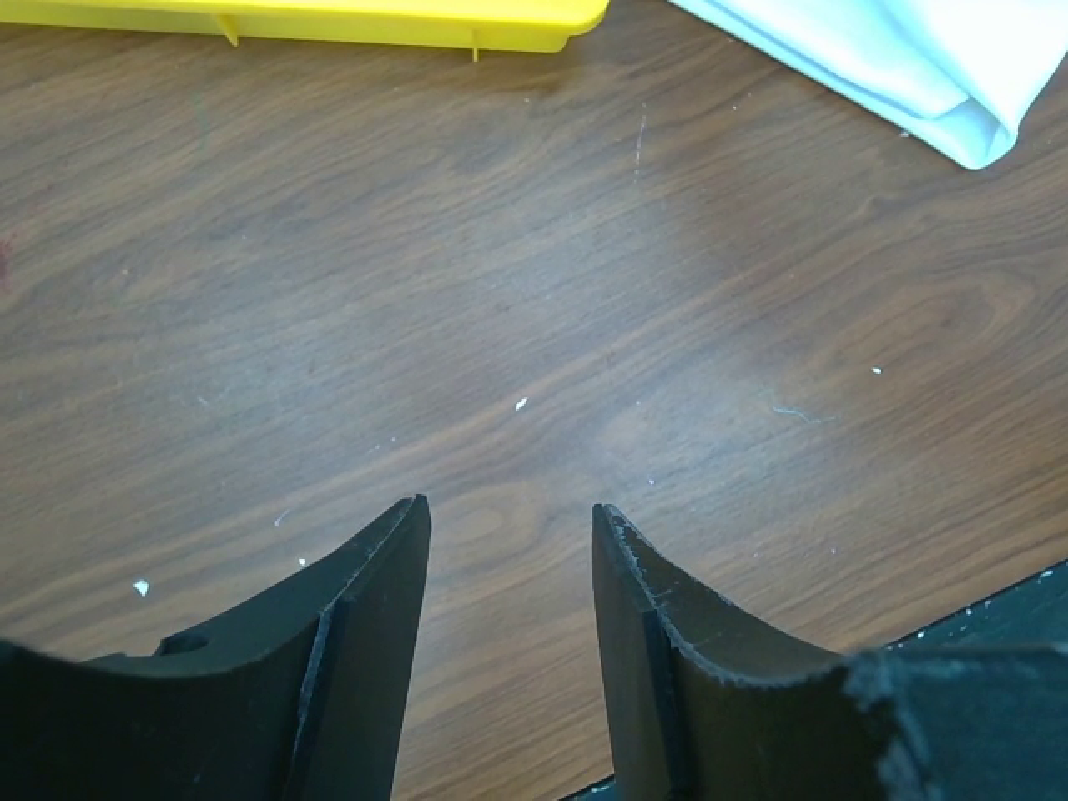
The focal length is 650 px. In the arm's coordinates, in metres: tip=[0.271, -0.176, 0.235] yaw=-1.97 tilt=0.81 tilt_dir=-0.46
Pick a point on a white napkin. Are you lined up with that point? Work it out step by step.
White napkin: pixel (955, 70)
Spot straight below the gripper: (498, 435)
Offset right in the image ≈ 0.255 m
Offset up in the image ≈ 0.206 m
Image right, in the arm's axes = (cos(yaw), sin(yaw)) = (cos(-1.97), sin(-1.97)) = (-0.389, -0.921)
Image up, in the arm's axes = (-sin(yaw), cos(yaw)) = (0.921, -0.389)
Move = offset right · image right + offset up · image up = 0.255 · (-0.389, -0.921) + 0.206 · (0.921, -0.389) = (0.091, -0.315) m
New position = tip + move = (0.271, -0.176) + (0.091, -0.315) = (0.362, -0.491) m
Length of the move = √(0.091² + (-0.315)²) = 0.328 m
Lined up (within 0.02 m)? 0.328 ≥ 0.02, so no
